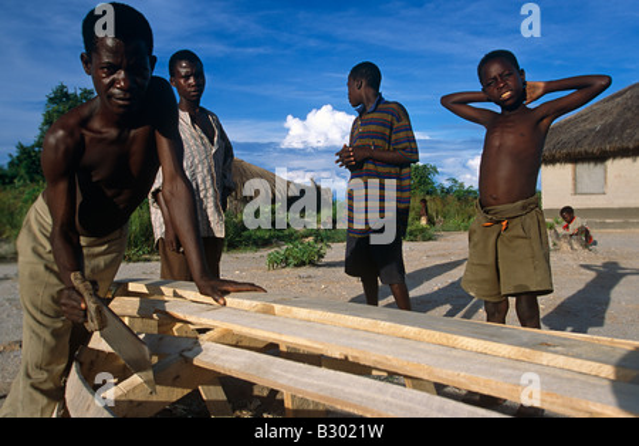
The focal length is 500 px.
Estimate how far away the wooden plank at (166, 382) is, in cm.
162.3
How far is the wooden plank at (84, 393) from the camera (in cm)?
142.7
